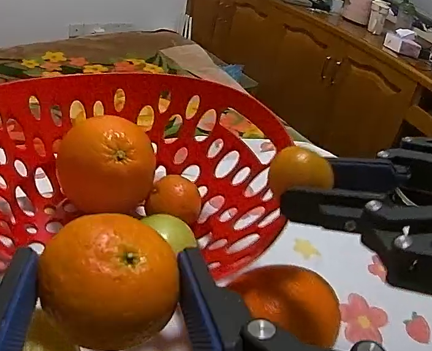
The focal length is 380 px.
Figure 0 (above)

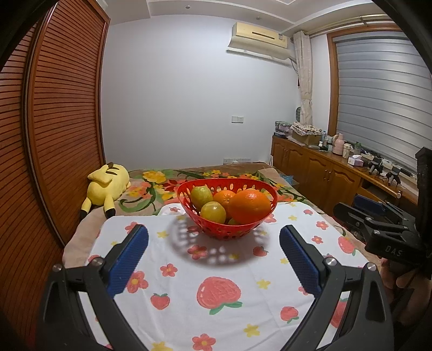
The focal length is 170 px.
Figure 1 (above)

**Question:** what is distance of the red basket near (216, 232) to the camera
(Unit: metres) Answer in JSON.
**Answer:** {"value_m": 0.34}

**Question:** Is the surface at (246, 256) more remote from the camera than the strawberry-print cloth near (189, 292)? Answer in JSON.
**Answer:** {"value": true}

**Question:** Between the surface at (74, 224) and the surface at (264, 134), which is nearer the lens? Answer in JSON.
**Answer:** {"value": "surface at (74, 224)"}

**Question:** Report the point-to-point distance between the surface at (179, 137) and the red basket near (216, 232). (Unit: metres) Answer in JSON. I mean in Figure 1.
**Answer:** {"value_m": 1.97}

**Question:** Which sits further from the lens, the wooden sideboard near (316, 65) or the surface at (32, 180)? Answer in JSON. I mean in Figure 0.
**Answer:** {"value": "wooden sideboard near (316, 65)"}

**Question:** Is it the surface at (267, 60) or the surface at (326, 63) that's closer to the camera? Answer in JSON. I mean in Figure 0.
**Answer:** {"value": "surface at (326, 63)"}

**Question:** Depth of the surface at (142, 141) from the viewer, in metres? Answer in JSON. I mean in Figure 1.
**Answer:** {"value_m": 2.03}

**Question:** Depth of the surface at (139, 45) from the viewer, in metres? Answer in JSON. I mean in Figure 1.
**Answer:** {"value_m": 1.46}

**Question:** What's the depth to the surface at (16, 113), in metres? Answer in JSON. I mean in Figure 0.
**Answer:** {"value_m": 0.27}

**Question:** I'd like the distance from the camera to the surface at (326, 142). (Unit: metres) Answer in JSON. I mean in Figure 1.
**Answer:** {"value_m": 1.67}

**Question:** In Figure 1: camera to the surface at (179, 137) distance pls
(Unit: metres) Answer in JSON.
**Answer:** {"value_m": 2.13}

